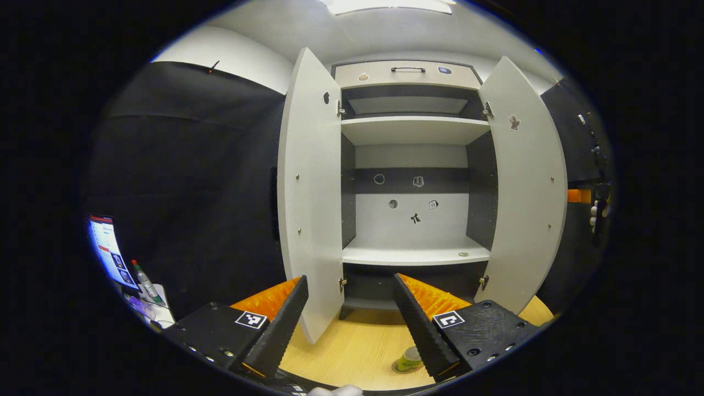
From the viewpoint, the spot at (419, 114) is farther than the spot at (463, 137) by approximately 11.3 cm.
From the viewpoint, the spot at (364, 294) is farther than the spot at (333, 299) by approximately 14.1 cm.
From the viewpoint, the spot at (402, 160) is farther than the spot at (475, 242) by approximately 15.0 cm.
Along the camera's viewing axis, the spot at (458, 234) is 63.5 cm out.
Taking depth into account, the spot at (463, 137) and the spot at (364, 294) are 72.6 cm apart.
The Euclidean distance from the spot at (475, 242) to the spot at (402, 160) measures 46.6 cm.
